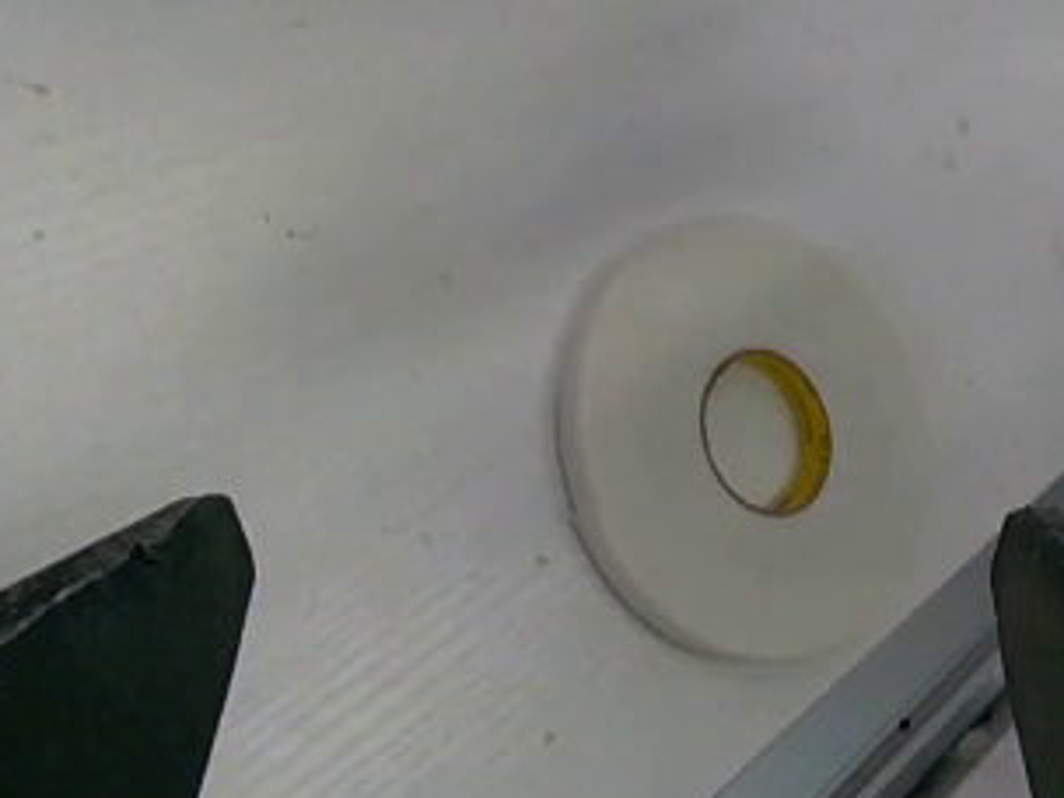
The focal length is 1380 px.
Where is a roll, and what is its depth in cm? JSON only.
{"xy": [740, 407], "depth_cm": 34.3}
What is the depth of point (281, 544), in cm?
26.9
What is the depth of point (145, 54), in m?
0.27
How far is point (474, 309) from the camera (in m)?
0.31
